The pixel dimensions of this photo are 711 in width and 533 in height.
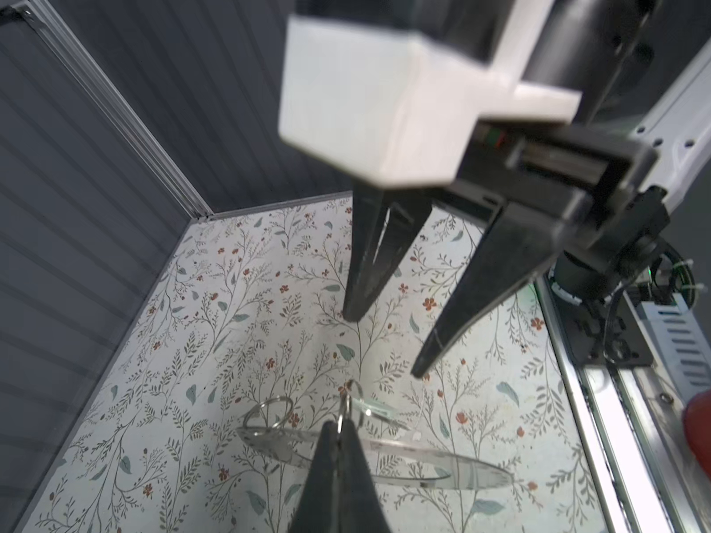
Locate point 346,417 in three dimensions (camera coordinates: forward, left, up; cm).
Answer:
(10.8, 0.4, -5.1)

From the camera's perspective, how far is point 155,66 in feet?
1.754

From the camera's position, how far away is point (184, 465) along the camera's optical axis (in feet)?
1.274

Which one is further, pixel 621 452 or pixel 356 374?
pixel 356 374

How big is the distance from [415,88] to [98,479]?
23.99 inches

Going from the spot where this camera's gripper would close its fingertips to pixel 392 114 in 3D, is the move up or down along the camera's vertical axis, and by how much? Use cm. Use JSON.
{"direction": "up", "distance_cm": 7.2}

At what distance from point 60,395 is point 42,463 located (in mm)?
94

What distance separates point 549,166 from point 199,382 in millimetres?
515

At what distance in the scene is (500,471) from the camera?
301mm

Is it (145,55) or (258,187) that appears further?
(258,187)

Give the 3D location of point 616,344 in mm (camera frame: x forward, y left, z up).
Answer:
(337, -277, -77)

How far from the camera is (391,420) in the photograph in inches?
13.78

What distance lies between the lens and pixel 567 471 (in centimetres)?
29.9

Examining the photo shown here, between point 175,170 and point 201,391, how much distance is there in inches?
20.35

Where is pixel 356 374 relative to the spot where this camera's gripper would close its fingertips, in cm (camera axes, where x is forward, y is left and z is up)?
(31.1, -0.7, -8.5)

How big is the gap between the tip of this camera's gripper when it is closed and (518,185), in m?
0.095

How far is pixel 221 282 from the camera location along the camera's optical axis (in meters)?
0.579

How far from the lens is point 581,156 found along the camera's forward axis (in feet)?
0.316

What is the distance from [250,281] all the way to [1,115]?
1.459ft

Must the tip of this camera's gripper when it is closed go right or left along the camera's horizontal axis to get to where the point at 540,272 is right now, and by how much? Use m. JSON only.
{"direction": "right", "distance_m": 0.066}

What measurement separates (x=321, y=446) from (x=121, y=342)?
2.278ft

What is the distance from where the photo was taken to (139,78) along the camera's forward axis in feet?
1.824

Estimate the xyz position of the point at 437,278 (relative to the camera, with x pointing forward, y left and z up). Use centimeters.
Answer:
(45.9, -12.1, -1.7)

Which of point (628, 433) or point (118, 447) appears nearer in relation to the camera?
point (628, 433)

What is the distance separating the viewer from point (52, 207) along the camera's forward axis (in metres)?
0.484

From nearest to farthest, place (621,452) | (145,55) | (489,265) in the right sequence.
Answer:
(489,265) < (621,452) < (145,55)

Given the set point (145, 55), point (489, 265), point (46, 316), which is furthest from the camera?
point (145, 55)
